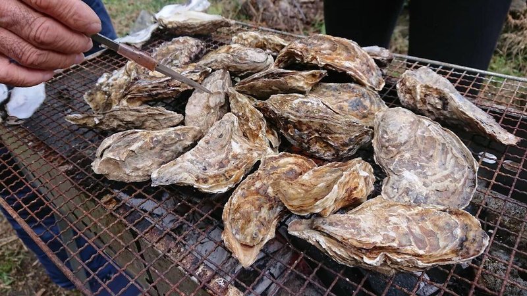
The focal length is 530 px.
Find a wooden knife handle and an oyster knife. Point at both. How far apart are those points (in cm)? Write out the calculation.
Wooden knife handle: at (138, 56), depth: about 43.6 cm
Oyster knife: at (145, 60), depth: about 43.6 cm
Offset in the image plane: about 0.7 cm
Depth offset = 43.6 - 43.6 = 0.0 cm
Distance = sqrt(offset in the image plane^2 + depth offset^2) = sqrt(0.7^2 + 0.0^2) = 0.7 cm
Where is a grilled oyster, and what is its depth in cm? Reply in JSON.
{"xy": [394, 235], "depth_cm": 35.6}
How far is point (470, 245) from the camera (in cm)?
35.1
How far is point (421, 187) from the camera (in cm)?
39.9
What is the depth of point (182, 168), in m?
0.414
